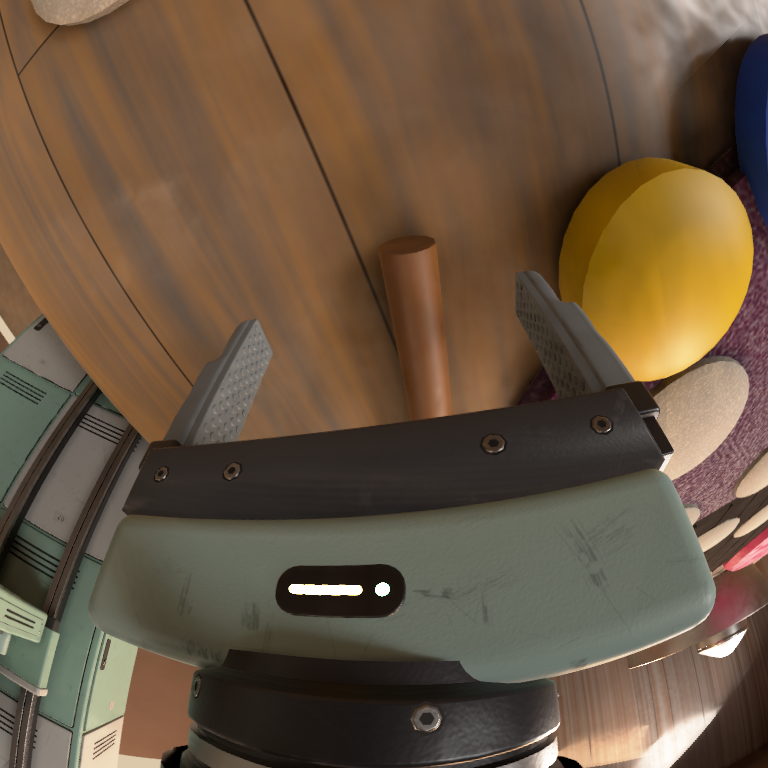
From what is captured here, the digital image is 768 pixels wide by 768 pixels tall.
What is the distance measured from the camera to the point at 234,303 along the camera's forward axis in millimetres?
184

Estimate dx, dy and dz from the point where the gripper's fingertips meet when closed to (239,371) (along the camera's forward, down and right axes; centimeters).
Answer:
(-1.9, 2.5, -5.6)

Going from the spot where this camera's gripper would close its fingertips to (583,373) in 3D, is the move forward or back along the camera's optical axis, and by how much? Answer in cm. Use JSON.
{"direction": "back", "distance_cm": 6.5}

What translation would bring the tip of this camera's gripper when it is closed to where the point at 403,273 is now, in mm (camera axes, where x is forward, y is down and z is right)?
(-3, -16, 8)

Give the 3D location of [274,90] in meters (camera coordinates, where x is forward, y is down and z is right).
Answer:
(0.114, -0.126, -0.047)

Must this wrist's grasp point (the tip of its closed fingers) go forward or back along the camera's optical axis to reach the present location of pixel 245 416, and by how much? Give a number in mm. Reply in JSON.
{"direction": "back", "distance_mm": 20}

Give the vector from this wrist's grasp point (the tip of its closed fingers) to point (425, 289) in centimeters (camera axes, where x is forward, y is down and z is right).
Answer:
(0.3, -1.1, 1.8)

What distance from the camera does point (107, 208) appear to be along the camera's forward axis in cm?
14.1

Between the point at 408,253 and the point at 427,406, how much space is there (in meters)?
0.09

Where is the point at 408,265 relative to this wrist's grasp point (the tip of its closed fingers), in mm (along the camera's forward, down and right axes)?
(-5, -19, 10)

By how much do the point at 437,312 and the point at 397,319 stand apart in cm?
1.9

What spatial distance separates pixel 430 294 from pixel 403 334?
24 millimetres

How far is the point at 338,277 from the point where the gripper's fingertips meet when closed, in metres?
0.04

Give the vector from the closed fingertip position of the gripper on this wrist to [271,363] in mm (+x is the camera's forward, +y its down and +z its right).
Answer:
(61, 18, -68)

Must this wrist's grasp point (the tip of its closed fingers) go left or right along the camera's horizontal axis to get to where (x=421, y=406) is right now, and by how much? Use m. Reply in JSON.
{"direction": "right", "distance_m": 0.020}

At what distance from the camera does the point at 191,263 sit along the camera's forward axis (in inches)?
6.57

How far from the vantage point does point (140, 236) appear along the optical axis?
6.06 inches

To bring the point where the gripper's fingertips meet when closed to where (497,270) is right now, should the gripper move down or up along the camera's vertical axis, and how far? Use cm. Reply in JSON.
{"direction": "up", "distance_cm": 2.7}

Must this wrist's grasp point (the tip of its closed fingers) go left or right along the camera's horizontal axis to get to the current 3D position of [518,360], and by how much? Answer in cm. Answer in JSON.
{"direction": "right", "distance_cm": 8.0}

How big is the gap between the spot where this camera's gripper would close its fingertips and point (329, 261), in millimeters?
45
